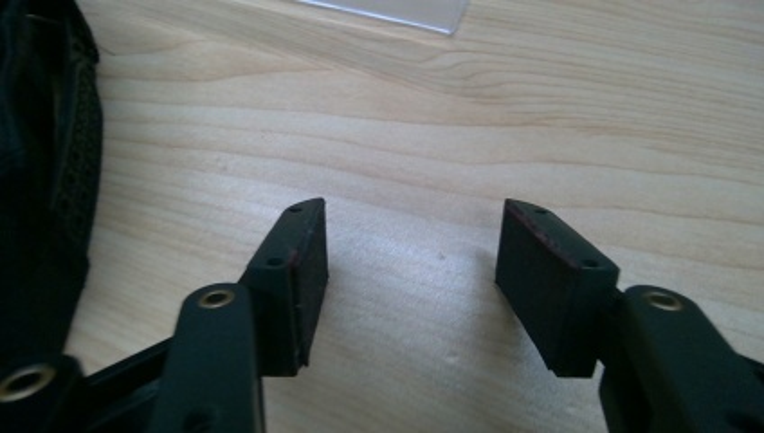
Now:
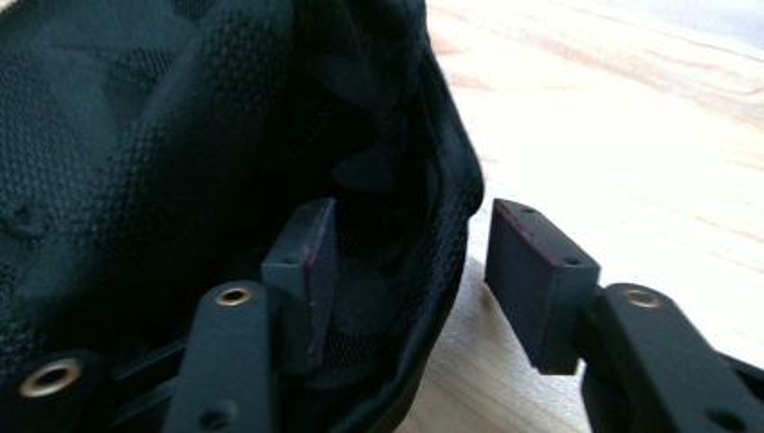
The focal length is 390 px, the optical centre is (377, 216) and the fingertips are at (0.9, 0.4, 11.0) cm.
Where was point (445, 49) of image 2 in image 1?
[155, 47]
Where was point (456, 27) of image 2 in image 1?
[169, 26]
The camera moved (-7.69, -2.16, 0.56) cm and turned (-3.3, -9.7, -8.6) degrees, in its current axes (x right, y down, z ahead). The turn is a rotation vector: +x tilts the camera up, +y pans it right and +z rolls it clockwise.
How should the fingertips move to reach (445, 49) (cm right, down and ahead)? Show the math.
Match in image 1: (155, 47)
Lens distortion: small
With the camera's turn undone = (155, 47) rotated by (3.3, 9.7, 8.6) degrees = (258, 8)
Disparity in x = 258 - 445 = -187 px
Pixels from centre = 258 - 377 = -119 px
Depth = (focal length * move right - pixels from centre * move ahead) / disparity = (390 * (-7.69) - (-119) * 0.56) / (-187) = (-2999.1 - (-66.64)) / (-187) = -2932.46 / (-187) = 15.7 cm
Right of the camera = (x - centre x) * depth / focal length = (445 - 377) * 15.7 / 390 = 2.7 cm
Down from the camera = (y - centre y) * depth / focal length = (49 - 216) * 15.7 / 390 = -6.7 cm
Offset = (right, down, depth) - fingertips = (2.7, -6.7, 15.7) - (0.9, 0.4, 11.0) = (1.8, -7.1, 4.7) cm
If I closed now, would that point be between the fingertips? no
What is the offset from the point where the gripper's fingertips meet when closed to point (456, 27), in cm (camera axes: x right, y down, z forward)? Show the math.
Match in image 1: (169, 26)
Lens distortion: small
With the camera's turn undone = (169, 26) rotated by (3.3, 9.7, 8.6) degrees = (273, -12)
Disparity in x = 273 - 456 = -183 px
Pixels from centre = 273 - 377 = -104 px
Depth = (focal length * move right - pixels from centre * move ahead) / disparity = (390 * (-7.69) - (-104) * 0.56) / (-183) = (-2999.1 - (-58.24)) / (-183) = -2940.86 / (-183) = 16.1 cm
Right of the camera = (x - centre x) * depth / focal length = (456 - 377) * 16.1 / 390 = 3.3 cm
Down from the camera = (y - centre y) * depth / focal length = (27 - 216) * 16.1 / 390 = -7.8 cm
Offset = (right, down, depth) - fingertips = (3.3, -7.8, 16.1) - (0.9, 0.4, 11.0) = (2.4, -8.2, 5.1) cm
If I closed now, would that point be between the fingertips? no
